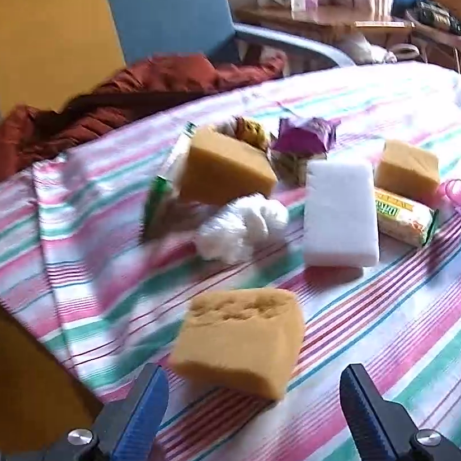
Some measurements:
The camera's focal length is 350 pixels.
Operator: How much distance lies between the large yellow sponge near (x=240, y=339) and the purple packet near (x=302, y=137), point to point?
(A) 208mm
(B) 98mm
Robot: (A) 208mm
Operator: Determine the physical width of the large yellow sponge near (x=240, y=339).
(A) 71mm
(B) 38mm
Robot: (A) 71mm
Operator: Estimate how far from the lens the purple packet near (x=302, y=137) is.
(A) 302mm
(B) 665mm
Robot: (A) 302mm
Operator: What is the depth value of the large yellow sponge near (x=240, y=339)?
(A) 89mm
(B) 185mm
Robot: (B) 185mm
